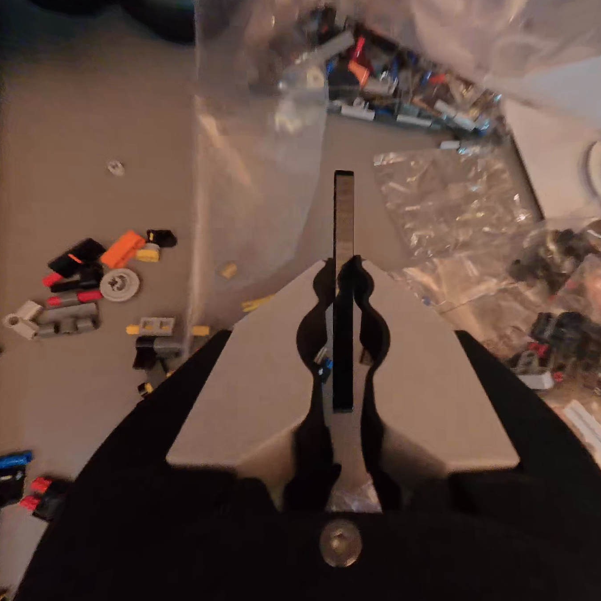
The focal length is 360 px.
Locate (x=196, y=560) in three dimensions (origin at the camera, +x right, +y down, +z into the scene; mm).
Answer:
(-13, 34, 50)

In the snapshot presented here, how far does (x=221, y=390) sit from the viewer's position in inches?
3.15

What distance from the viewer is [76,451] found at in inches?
7.36

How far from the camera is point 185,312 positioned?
0.206m

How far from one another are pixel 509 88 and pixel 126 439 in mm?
158

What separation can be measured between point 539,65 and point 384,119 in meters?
0.142

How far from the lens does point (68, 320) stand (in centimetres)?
19.9

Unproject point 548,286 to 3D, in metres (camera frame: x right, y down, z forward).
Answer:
(0.146, -0.008, 0.191)

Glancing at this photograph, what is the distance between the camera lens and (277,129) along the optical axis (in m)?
0.239

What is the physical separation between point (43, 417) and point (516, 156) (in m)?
0.324

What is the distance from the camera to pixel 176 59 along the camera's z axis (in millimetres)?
256

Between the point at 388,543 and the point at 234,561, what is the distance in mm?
21

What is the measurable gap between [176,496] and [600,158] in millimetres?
318

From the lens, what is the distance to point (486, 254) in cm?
20.9

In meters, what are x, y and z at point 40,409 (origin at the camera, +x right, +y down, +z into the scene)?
(-0.124, 0.053, 0.193)

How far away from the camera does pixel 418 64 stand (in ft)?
0.748

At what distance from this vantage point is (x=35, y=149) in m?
0.235
